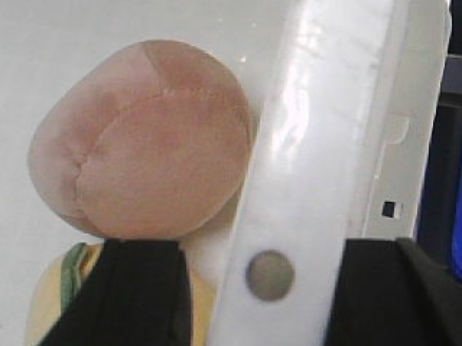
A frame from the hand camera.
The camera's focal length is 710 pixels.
Wider than 5 cm? I mean the pink plush at (x=149, y=153). Yes or no? yes
What's the camera's distance to the pink plush at (x=149, y=153)? Roughly is fine. 28 cm
